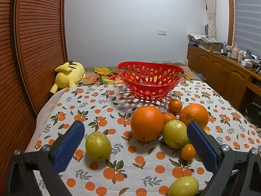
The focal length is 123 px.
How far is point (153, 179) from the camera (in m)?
0.185
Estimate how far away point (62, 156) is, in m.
0.062
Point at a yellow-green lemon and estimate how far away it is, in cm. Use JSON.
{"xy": [174, 134], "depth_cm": 23.6}
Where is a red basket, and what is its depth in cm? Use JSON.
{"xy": [150, 81], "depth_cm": 54.3}
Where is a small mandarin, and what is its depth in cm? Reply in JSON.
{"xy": [175, 105], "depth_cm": 35.9}
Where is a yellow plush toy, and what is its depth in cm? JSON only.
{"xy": [69, 75], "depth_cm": 92.6}
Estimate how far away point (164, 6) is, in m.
1.878
